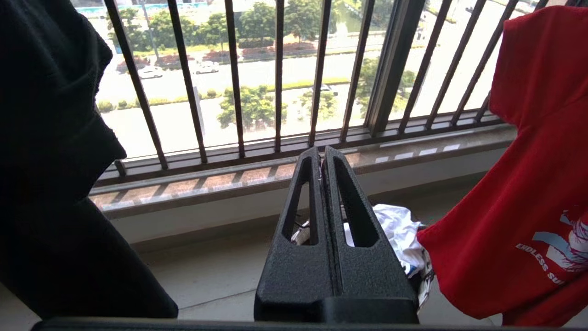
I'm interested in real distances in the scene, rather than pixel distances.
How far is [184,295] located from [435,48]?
3.986 feet

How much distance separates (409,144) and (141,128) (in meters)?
1.00

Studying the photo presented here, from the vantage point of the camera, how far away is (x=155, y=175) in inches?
38.76

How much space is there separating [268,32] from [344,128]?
1.452 ft

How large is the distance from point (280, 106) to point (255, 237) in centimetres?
50.8

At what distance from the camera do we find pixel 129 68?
80.1 centimetres

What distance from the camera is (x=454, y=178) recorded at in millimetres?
1366

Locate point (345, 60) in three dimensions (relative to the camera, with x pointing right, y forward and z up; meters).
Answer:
(0.172, 0.993, 0.363)

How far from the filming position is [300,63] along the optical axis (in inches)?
37.48

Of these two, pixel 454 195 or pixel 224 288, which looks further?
pixel 454 195

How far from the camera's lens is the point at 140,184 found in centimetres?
97.6

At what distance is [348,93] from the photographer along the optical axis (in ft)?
3.51

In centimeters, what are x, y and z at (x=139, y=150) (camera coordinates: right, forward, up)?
(-50.8, 98.2, 6.3)

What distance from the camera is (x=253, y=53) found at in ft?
2.92

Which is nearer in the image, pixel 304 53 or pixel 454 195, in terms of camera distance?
pixel 304 53

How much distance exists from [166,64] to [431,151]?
1.01 m

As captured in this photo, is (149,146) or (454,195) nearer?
(149,146)

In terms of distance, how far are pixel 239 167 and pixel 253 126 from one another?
0.504 ft

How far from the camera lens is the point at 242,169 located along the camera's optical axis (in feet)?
3.52

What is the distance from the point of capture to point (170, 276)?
103.9cm

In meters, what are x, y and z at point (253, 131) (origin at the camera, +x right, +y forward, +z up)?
(-0.142, 1.061, 0.134)
